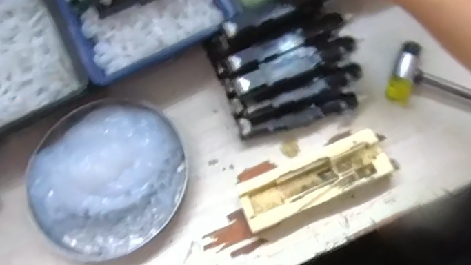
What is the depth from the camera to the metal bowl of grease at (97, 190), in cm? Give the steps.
Edges: (25, 175), (188, 175)
Real span across the view ≈ 15.2 cm
Span in pixels = 188 - 25 = 163 px
Focal length ≈ 410 px
Depth = focal length × real span / span in pixels = 410 × 15.2 / 163 = 38.2 cm
